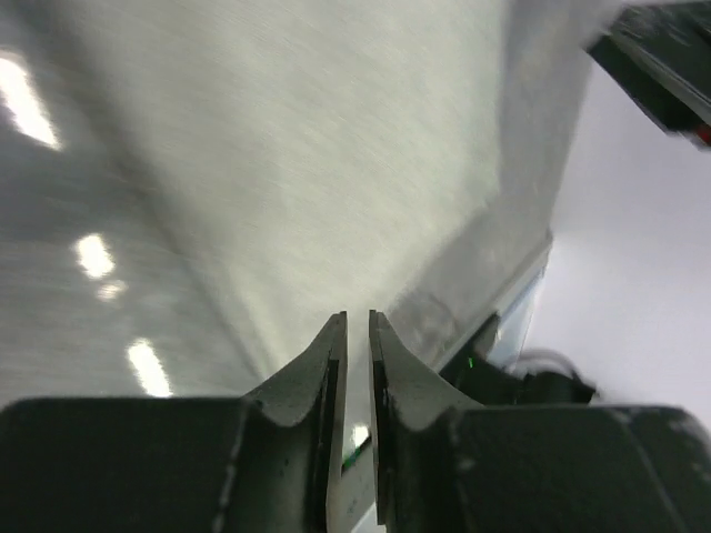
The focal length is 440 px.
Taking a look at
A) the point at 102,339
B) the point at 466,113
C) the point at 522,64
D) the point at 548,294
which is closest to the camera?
the point at 102,339

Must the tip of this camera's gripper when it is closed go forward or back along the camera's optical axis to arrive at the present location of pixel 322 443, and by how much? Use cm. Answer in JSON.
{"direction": "back", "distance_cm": 7.0}

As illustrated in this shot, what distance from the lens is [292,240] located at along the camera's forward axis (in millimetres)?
217

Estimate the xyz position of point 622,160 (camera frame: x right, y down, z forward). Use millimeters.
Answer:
(346, -144, 572)

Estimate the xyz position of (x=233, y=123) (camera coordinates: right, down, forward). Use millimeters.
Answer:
(-49, -55, 164)

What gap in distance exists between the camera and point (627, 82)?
0.29 m

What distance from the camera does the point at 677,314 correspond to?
62.6 cm

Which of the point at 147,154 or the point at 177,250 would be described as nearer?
the point at 147,154

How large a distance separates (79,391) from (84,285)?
4.2cm

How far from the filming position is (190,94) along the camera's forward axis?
0.15m

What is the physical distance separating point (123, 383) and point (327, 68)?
0.16 meters

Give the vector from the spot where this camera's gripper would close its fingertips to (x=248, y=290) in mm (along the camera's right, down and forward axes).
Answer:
(-52, -8, 56)

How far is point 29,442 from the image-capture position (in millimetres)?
32

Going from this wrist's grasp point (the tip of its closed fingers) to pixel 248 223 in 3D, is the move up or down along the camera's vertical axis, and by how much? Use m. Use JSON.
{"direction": "up", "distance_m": 0.038}

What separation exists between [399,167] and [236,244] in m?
0.12

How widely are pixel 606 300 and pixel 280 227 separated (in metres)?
0.65

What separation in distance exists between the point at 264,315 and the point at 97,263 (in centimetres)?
9.0

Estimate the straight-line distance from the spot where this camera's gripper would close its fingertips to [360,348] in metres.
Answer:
0.18

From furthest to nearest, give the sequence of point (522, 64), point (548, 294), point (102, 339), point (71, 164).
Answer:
point (548, 294) → point (522, 64) → point (102, 339) → point (71, 164)

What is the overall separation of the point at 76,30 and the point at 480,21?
242mm

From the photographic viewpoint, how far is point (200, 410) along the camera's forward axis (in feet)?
0.11

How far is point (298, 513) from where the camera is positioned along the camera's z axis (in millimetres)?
66

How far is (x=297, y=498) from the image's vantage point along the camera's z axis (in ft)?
0.20

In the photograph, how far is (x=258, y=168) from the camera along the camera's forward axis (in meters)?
0.18

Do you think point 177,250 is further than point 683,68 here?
No

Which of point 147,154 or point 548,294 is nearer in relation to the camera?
point 147,154

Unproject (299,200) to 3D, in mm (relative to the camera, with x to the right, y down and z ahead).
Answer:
(-30, -33, 210)
